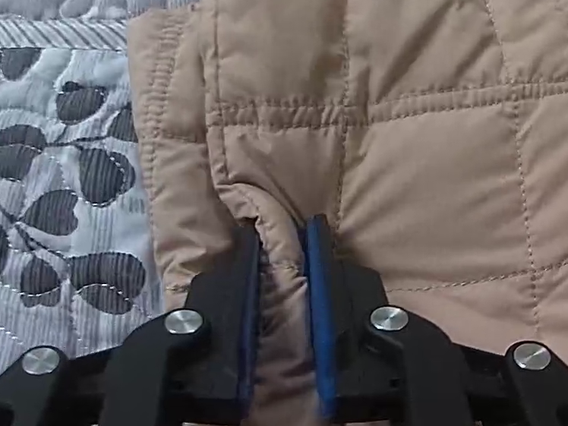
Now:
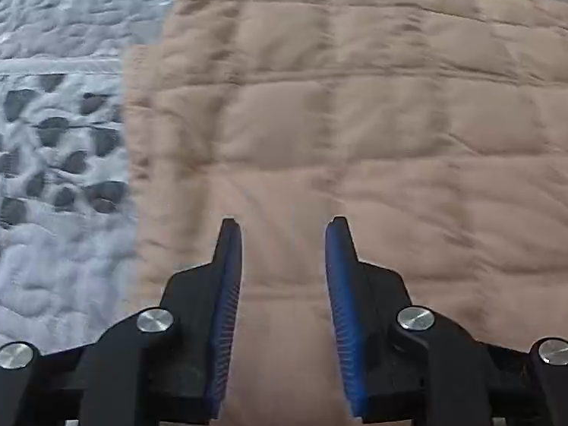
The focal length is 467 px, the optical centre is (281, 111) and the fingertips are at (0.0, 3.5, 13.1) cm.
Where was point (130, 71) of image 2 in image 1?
[147, 46]
